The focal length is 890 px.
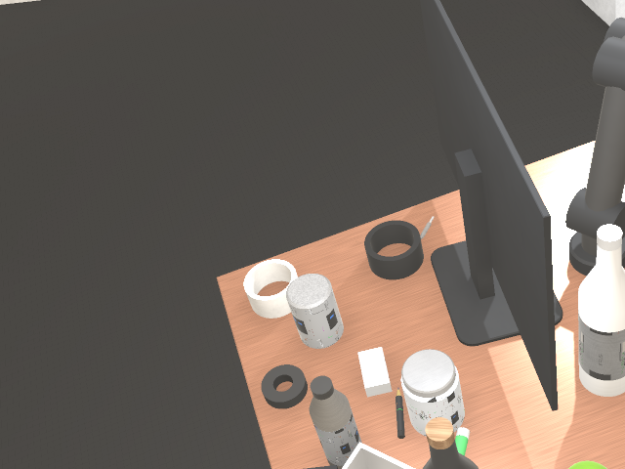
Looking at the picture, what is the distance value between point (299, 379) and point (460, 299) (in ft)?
0.966

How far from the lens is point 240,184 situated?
2.974 m

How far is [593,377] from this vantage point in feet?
4.170

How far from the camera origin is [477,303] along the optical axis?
1.447 meters

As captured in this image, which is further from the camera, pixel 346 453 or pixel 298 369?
pixel 298 369

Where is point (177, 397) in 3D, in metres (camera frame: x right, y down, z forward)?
(-0.364, 0.437, 2.404)

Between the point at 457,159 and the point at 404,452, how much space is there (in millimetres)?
431

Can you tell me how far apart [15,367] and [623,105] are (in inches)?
76.90

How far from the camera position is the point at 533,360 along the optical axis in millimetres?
1251

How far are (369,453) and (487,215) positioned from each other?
0.387 metres

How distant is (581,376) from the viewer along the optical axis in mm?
1303

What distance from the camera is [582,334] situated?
4.030 ft

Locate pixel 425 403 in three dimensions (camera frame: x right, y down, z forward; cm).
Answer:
(15.6, 23.3, 123.4)

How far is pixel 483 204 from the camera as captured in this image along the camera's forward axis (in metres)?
1.307

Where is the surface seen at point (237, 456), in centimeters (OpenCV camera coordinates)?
(-18.6, 55.5, 223.2)

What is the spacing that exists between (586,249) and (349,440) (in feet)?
1.658

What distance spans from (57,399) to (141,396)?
25.2 centimetres

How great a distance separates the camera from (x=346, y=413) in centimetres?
121.6

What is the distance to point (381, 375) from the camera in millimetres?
1368

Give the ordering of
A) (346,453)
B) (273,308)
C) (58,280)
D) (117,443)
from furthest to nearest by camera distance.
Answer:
1. (58,280)
2. (117,443)
3. (273,308)
4. (346,453)

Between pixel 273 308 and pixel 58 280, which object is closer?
pixel 273 308

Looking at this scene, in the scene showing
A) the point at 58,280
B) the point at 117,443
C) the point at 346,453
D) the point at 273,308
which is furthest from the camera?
the point at 58,280

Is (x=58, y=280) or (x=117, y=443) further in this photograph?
(x=58, y=280)
